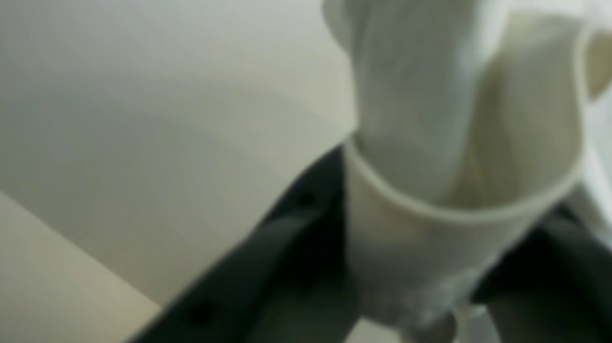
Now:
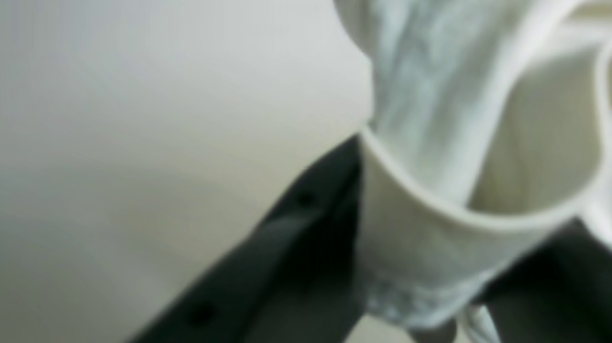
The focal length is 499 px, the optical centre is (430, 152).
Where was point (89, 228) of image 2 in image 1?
[214, 141]
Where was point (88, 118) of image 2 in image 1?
[236, 39]
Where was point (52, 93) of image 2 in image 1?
[211, 11]
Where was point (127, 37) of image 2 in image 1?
out of view
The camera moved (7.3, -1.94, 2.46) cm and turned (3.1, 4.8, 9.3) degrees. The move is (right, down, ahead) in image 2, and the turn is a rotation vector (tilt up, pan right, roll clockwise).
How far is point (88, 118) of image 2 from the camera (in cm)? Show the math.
In image 1: (236, 39)
Lens distortion: small
With the camera's turn undone = (236, 39) rotated by (-3.1, -4.8, -9.3) degrees = (174, 100)
Parallax in x = 174 − 88 = 86 px
Pixels from centre = 174 − 430 = -256 px
Depth = (focal length × move right − pixels from centre × move ahead) / parallax = (499 × 7.3 − (-256) × 2.46) / 86 = (3642.7 − (-629.76)) / 86 = 4272.46 / 86 = 49.7 cm
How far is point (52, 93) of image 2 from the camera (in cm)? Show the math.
In image 1: (211, 11)
Lens distortion: small
With the camera's turn undone = (211, 11) rotated by (-3.1, -4.8, -9.3) degrees = (144, 76)
Parallax in x = 144 − 52 = 92 px
Pixels from centre = 144 − 430 = -286 px
Depth = (focal length × move right − pixels from centre × move ahead) / parallax = (499 × 7.3 − (-286) × 2.46) / 92 = (3642.7 − (-703.56)) / 92 = 4346.26 / 92 = 47.2 cm
